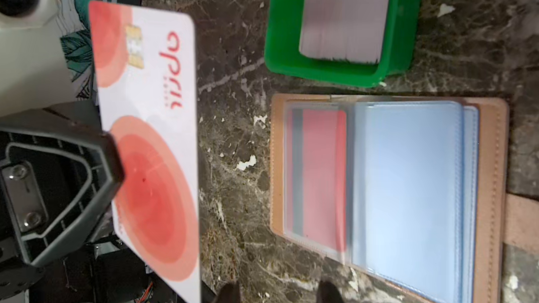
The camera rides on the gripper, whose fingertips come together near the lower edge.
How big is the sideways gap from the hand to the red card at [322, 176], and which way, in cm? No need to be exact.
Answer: Right by 3 cm
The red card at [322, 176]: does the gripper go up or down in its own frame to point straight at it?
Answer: Down
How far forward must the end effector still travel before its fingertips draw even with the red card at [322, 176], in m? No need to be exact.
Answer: About 0.12 m
